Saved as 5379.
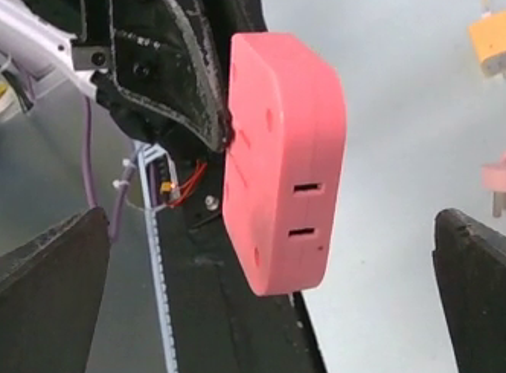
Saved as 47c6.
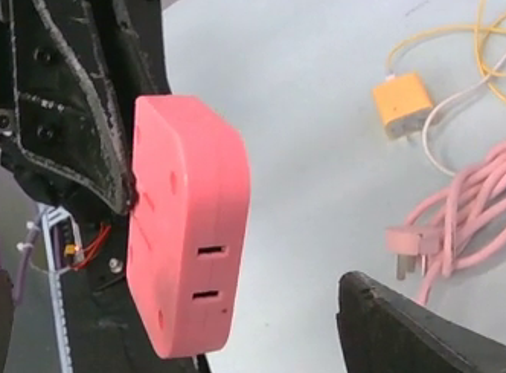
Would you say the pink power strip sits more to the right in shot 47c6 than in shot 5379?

no

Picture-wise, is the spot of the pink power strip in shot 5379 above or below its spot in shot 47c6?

above

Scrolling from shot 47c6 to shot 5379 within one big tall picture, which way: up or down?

down

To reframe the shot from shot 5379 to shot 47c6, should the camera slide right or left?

right

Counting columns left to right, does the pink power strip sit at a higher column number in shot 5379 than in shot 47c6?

yes

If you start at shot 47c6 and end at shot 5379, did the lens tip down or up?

down

